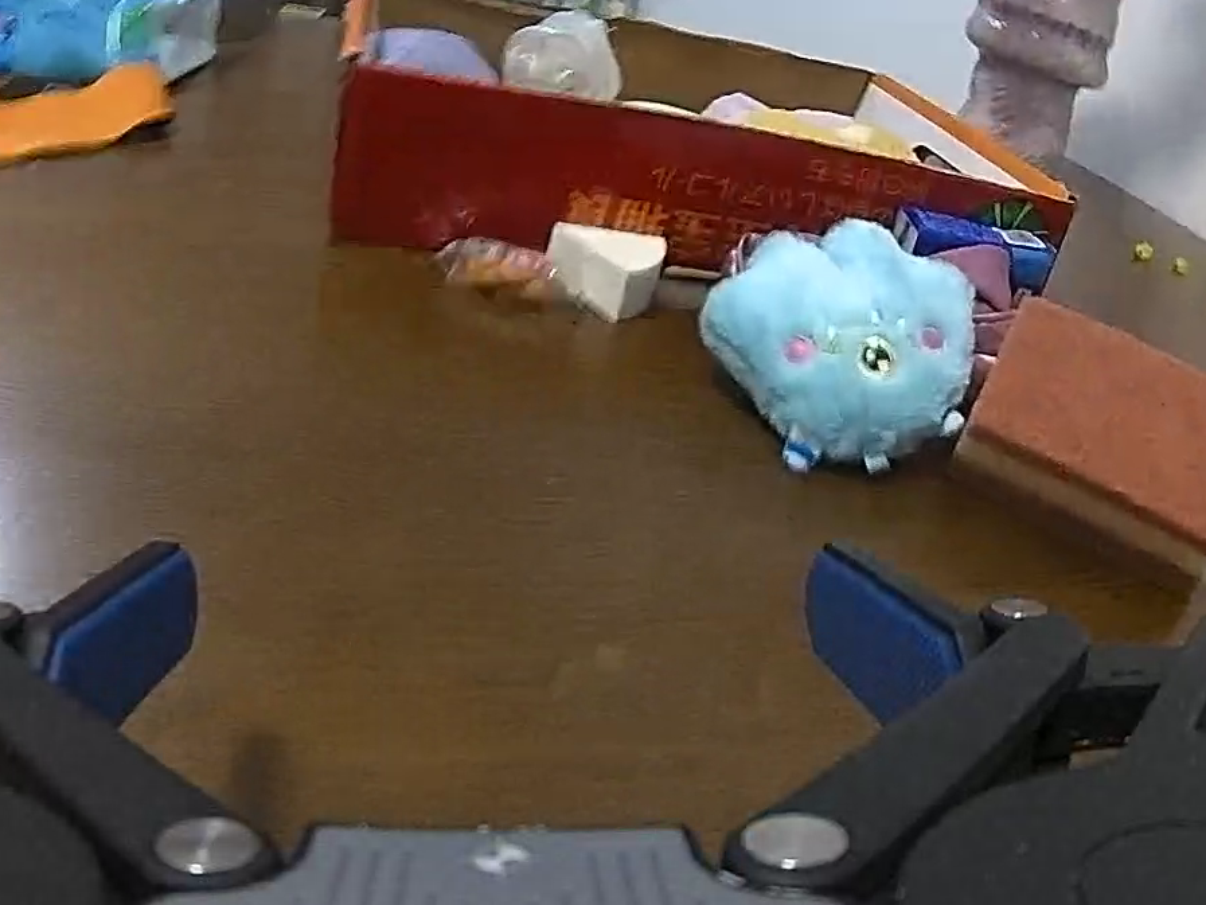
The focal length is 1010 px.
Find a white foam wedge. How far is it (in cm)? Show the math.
Position in the image: (607, 265)
Endpoints: (595, 315), (609, 229)
Apparent size = √((609 − 595)² + (315 − 229)²) = 87 px
Actual size ≈ 3.3 cm
Distance = focal length × actual size / apparent size = 1010 × 3.3 / 87 = 38.3 cm
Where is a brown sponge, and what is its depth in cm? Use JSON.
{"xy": [1116, 437], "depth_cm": 26.8}
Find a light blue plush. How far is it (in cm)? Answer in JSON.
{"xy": [840, 336], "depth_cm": 29.6}
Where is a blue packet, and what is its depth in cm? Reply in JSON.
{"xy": [78, 15], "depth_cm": 48.0}
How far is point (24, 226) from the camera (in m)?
0.34
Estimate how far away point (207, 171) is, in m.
0.42
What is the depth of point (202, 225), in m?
0.37
